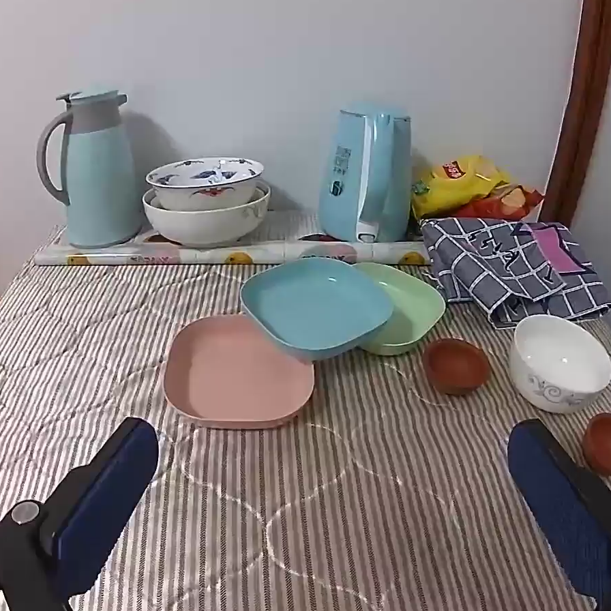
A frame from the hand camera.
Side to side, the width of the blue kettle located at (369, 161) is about 130 millimetres.
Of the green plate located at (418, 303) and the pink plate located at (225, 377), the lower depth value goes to the pink plate.
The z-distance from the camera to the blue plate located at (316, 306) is 456 millimetres.
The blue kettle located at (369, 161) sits 559 millimetres from the camera.
